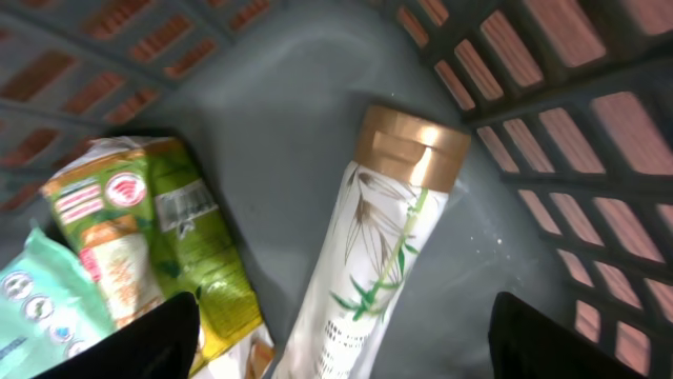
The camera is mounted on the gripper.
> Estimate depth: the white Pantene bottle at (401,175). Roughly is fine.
Around 13 centimeters
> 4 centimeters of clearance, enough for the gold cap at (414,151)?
Yes
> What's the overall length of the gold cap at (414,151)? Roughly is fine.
Around 4 centimeters
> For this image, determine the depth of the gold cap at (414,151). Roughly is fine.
Around 13 centimeters
